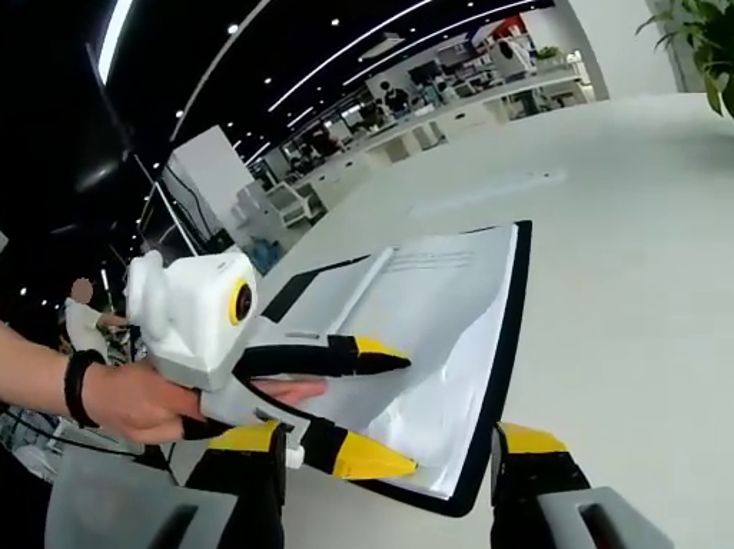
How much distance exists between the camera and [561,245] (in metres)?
0.260

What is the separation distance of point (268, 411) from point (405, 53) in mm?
6293

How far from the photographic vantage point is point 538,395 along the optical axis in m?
0.161

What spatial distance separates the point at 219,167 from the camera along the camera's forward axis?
415.4cm

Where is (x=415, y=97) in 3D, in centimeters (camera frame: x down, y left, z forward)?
(-340.7, -87.8, 502.4)

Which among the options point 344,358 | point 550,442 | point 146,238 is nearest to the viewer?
point 550,442

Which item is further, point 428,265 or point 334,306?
point 334,306

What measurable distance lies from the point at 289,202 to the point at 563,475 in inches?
138.28

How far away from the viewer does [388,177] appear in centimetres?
96.4

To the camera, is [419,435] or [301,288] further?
[301,288]

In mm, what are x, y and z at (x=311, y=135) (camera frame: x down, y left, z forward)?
(-2553, 1031, 5035)

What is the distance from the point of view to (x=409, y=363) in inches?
9.29

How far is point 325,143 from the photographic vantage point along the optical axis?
504.5 cm

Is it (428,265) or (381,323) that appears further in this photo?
(428,265)

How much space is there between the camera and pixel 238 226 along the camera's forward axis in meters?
4.180

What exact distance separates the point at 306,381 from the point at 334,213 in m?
0.783

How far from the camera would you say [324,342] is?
227mm

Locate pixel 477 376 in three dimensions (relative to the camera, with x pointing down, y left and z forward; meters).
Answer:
(0.070, -0.076, 0.190)

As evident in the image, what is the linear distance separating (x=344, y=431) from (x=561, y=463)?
4.93 inches

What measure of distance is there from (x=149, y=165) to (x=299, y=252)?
471.3 centimetres

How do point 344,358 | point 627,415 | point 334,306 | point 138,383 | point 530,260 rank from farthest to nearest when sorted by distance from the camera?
1. point 334,306
2. point 530,260
3. point 344,358
4. point 138,383
5. point 627,415

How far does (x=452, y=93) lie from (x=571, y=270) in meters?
3.343

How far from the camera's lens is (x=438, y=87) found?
15.459ft
